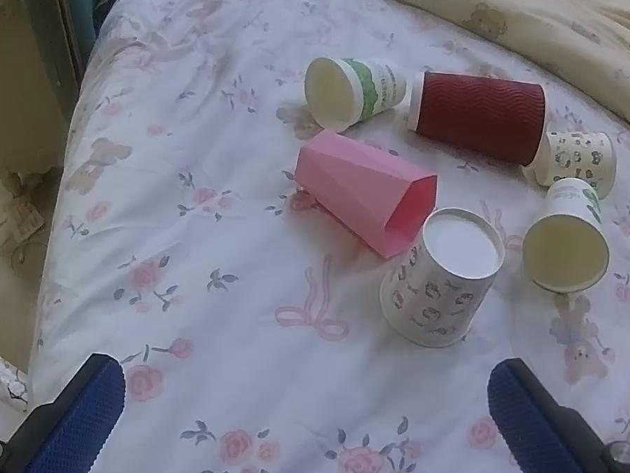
Is there more horizontal room between the small animal-print cup located at x=432, y=294 and the left edge of the photo than between it and the right edge?
yes

A shout from the camera bounces off each object. Which of the green-printed white cup located at x=346, y=93 or the small animal-print cup located at x=432, y=294 sends its echo back slower?
the green-printed white cup

Along the camera's left-right direction, which way would the dark red ribbed cup located at x=494, y=118 have to move to get closer to the green-printed white cup located at x=346, y=93: right or left?
left

If the robot visits the green-printed white cup located at x=346, y=93 first and then the dark red ribbed cup located at x=494, y=118, which way does it travel between them, left or right?
right

